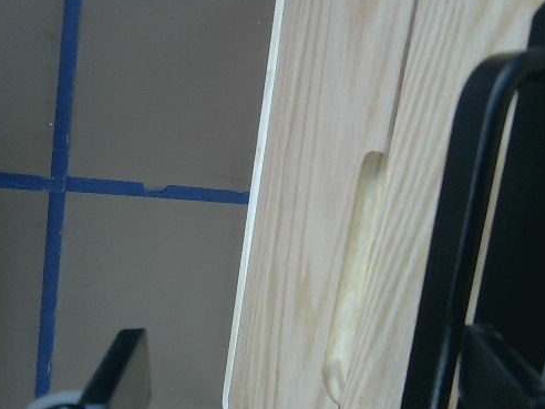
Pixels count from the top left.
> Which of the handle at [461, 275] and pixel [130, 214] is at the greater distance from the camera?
The more distant is pixel [130, 214].
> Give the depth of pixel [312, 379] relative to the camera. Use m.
About 0.278 m.
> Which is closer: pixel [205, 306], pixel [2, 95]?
Pretty sure it's pixel [2, 95].
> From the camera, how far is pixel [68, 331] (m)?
About 0.353 m.
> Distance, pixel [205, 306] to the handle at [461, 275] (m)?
It comes to 0.277 m.
